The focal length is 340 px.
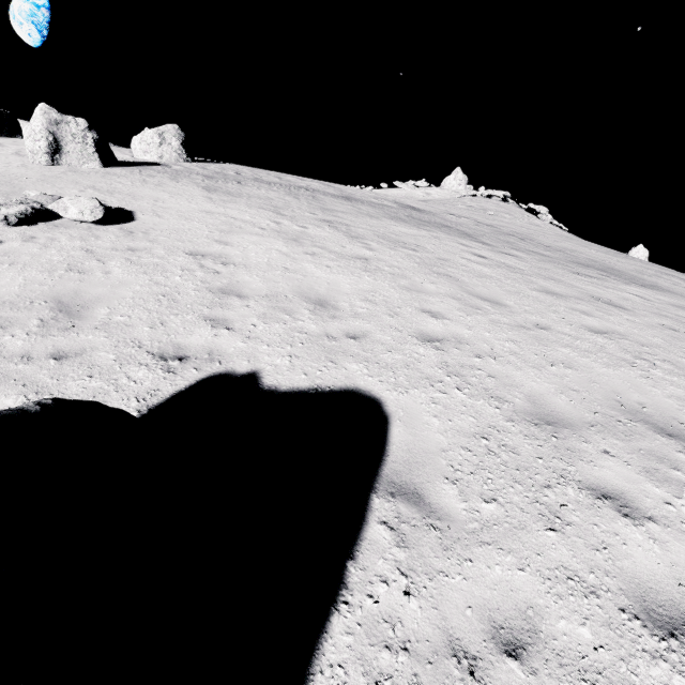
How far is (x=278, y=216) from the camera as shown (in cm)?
1230

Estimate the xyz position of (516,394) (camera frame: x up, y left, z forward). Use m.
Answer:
(-0.76, -2.56, 5.04)

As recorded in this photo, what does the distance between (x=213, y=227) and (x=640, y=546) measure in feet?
36.2

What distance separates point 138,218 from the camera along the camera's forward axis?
9992 millimetres

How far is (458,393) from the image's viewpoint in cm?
489

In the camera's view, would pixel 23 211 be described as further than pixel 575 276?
No

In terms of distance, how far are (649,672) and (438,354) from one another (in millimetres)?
3943

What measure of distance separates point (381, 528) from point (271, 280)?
559cm

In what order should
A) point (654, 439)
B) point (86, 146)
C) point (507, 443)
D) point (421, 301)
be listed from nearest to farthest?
point (507, 443) < point (654, 439) < point (421, 301) < point (86, 146)

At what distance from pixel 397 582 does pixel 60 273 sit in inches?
305

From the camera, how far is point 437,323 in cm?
665

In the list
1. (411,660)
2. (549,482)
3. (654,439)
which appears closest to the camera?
(411,660)

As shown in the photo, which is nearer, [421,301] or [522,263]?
[421,301]

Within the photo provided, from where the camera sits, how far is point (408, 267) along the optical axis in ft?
30.9

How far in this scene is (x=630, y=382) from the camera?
571 centimetres

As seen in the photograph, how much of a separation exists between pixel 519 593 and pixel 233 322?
505cm

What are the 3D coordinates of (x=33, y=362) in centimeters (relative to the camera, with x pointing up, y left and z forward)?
(-26, 404, 448)

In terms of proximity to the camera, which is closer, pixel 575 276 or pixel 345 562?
pixel 345 562

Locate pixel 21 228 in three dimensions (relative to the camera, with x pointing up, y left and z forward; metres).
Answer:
(2.78, 7.82, 8.36)

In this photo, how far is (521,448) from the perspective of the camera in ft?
13.5

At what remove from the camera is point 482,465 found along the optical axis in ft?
12.6

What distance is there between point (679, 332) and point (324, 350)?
29.5 ft

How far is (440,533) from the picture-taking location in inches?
124
